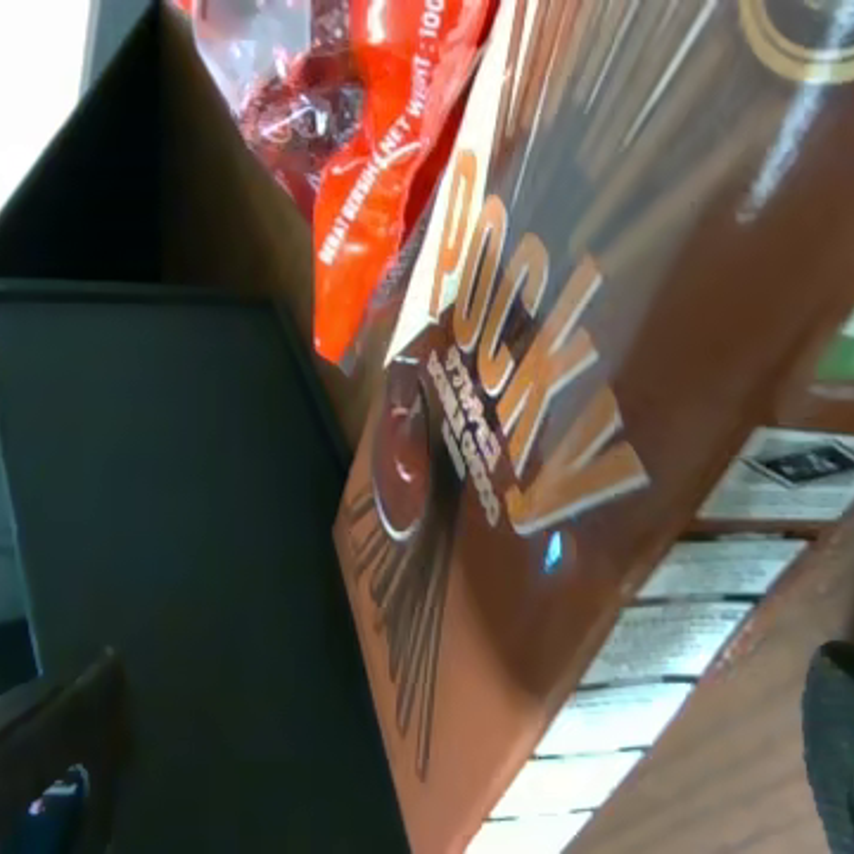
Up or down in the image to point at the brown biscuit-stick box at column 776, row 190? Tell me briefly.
Direction: up.
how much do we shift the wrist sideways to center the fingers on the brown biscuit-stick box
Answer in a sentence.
My estimate is 2.5 cm to the right.
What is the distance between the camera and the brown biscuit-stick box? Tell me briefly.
5.9 cm, roughly.
